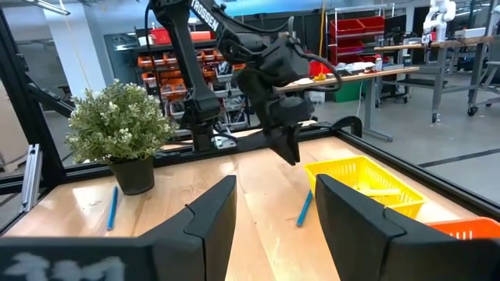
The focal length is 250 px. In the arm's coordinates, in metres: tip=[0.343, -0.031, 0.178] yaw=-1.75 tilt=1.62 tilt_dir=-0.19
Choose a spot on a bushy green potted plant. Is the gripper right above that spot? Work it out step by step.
Bushy green potted plant: pixel (122, 129)
Going straight down, the gripper lands: below the image
Gap right in the image ≈ -0.243 m
Gap up in the image ≈ 0.326 m
Image right, in the arm's axes = (cos(yaw), sin(yaw)) = (cos(-1.75), sin(-1.75)) = (-0.178, -0.984)
Image up, in the arm's axes = (-sin(yaw), cos(yaw)) = (0.984, -0.178)
Move = gap right × image right + gap up × image up = -0.243 × (-0.178, -0.984) + 0.326 × (0.984, -0.178) = (0.364, 0.181) m
Target = tip + move = (0.343, -0.031) + (0.364, 0.181) = (0.707, 0.150) m
Length of the move = √(0.364² + 0.181²) = 0.407 m
Lined up (within 0.02 m)? 0.407 ≥ 0.02, so no
